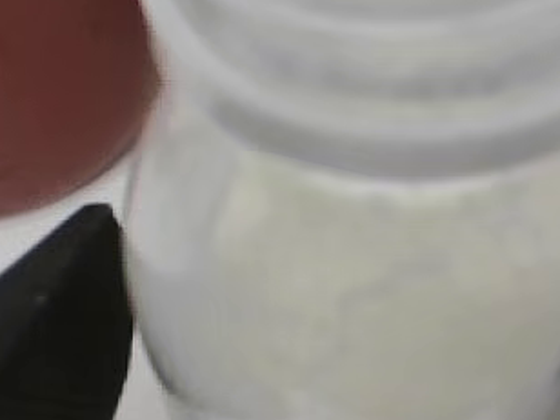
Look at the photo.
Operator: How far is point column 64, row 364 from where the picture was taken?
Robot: About 4.2 inches.
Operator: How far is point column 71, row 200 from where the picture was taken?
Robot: About 8.4 inches.
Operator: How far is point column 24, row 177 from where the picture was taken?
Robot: About 7.7 inches.
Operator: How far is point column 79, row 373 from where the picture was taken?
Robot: About 4.3 inches.
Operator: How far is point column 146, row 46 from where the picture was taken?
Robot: About 8.0 inches.
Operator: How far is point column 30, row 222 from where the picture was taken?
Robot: About 8.3 inches.
